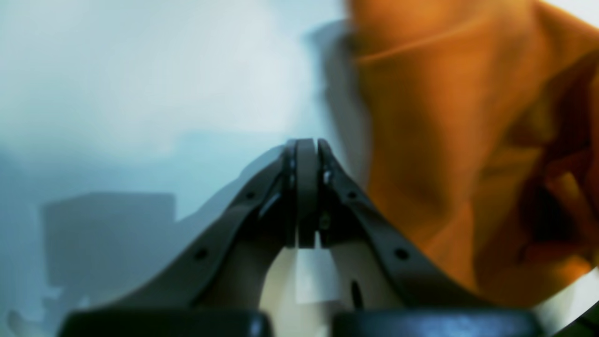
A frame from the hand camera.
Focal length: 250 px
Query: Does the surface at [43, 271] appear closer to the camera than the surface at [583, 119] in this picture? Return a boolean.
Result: true
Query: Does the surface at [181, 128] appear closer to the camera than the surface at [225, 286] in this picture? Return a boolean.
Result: false
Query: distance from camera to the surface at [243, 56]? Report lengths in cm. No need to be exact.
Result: 11 centimetres
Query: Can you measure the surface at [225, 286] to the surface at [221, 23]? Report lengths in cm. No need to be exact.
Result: 10 centimetres
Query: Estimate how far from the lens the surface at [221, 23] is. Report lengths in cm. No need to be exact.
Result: 11 centimetres
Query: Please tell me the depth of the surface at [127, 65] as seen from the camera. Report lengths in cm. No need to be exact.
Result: 10 centimetres
